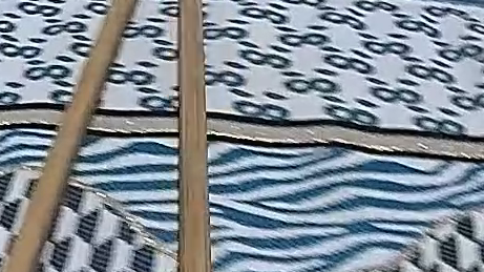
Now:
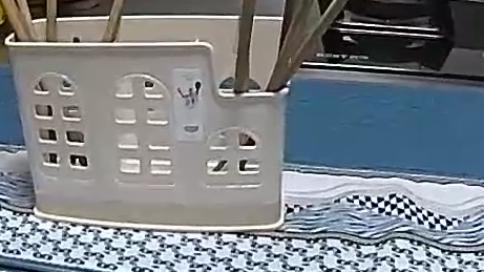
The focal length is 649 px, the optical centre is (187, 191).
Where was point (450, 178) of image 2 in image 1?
out of view
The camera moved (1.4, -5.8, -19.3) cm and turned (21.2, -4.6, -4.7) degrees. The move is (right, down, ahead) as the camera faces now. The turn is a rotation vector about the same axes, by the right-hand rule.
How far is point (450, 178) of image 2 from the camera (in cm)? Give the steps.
Match in image 1: out of view, so can't triangulate
Estimated depth ≈ 52.5 cm
